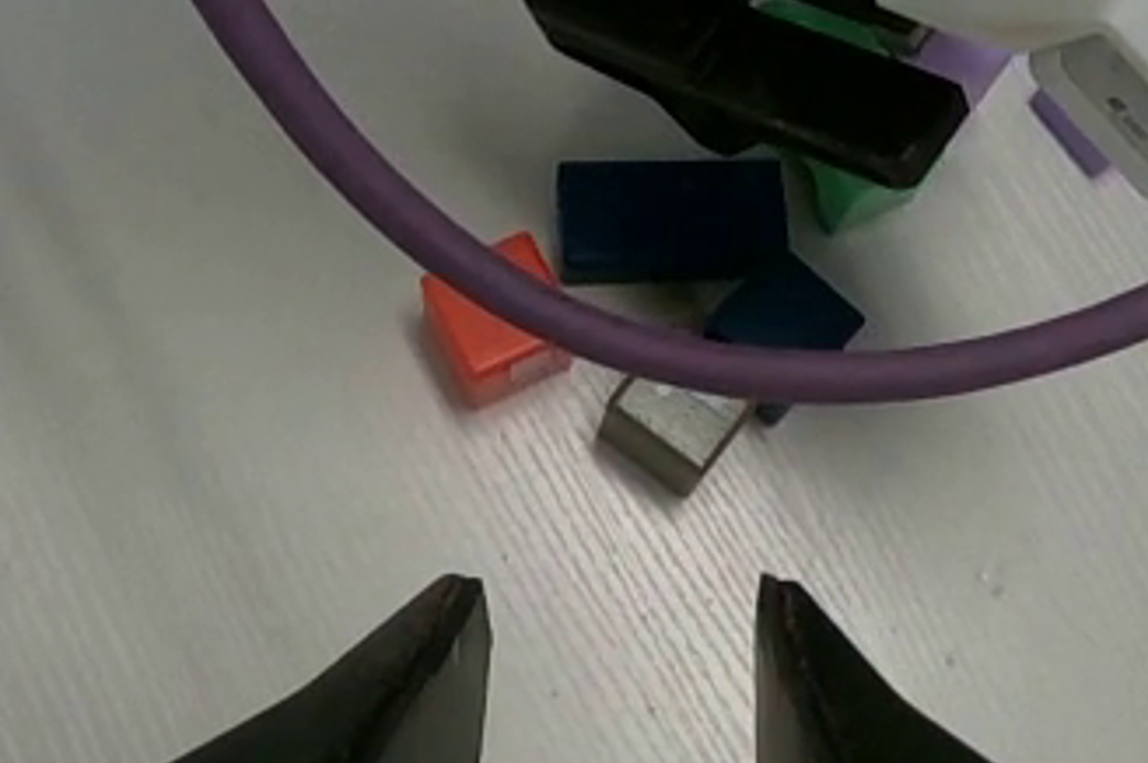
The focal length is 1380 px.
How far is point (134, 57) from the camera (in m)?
0.365
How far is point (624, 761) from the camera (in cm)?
34.2
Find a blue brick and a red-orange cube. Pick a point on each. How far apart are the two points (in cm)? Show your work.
Blue brick: at (642, 222), depth ~ 35.7 cm
Red-orange cube: at (491, 355), depth ~ 32.9 cm
Difference in the image plane ~ 5.1 cm
Depth difference = 35.7 - 32.9 = 2.8 cm
Distance = sqrt(difference in the image plane**2 + depth difference**2) = sqrt(5.1**2 + 2.8**2) = 5.8 cm
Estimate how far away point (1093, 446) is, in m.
0.377
